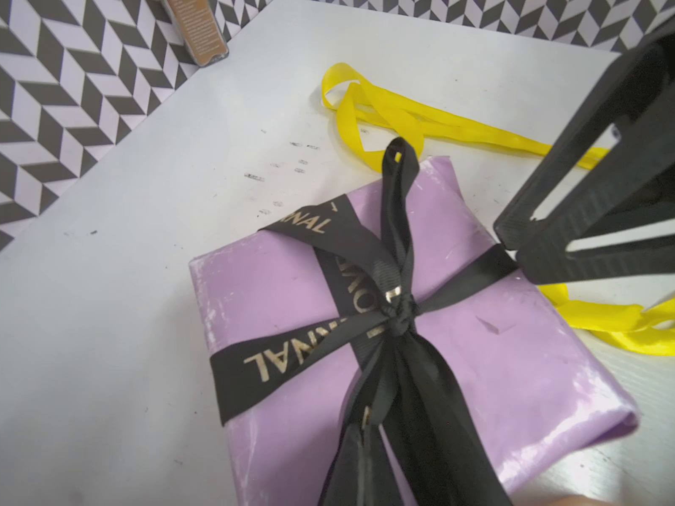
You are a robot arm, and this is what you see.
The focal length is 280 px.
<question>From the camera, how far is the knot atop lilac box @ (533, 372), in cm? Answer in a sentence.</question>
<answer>The camera is separated from the knot atop lilac box @ (533, 372) by 10.2 cm.</answer>
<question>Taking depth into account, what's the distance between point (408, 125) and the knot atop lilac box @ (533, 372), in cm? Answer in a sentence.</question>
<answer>The segment joining point (408, 125) and the knot atop lilac box @ (533, 372) has a length of 22.6 cm.</answer>
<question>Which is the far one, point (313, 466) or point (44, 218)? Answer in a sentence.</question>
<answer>Of point (313, 466) and point (44, 218), the more distant from the viewpoint is point (44, 218).</answer>
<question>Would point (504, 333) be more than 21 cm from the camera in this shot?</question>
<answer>Nope.</answer>
